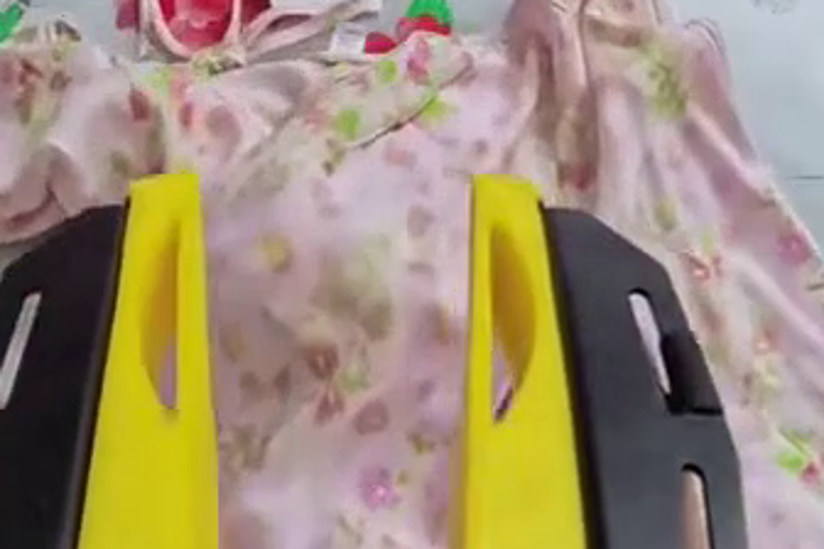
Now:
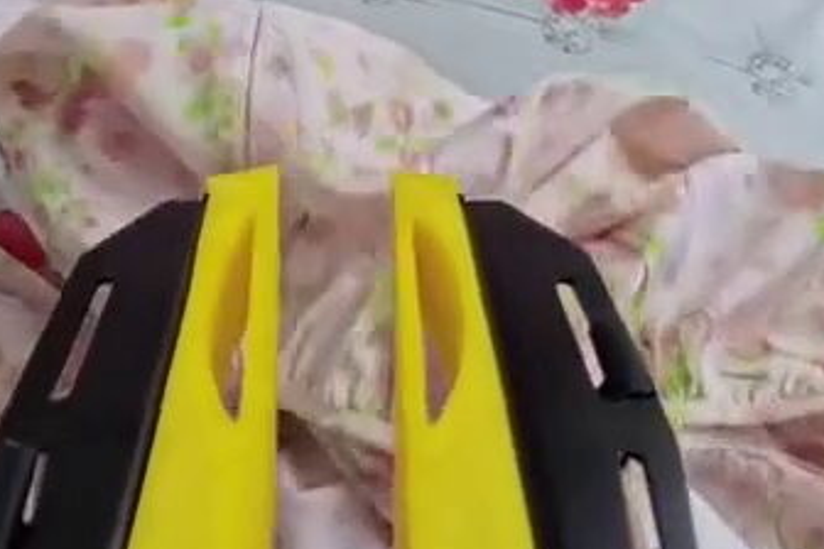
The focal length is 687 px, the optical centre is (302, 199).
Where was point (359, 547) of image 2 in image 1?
out of view
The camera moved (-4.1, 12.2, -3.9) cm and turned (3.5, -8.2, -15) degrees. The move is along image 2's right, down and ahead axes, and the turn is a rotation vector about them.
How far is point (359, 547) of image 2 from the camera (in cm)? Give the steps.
In image 1: out of view, so can't triangulate
Depth by eye: about 21.6 cm
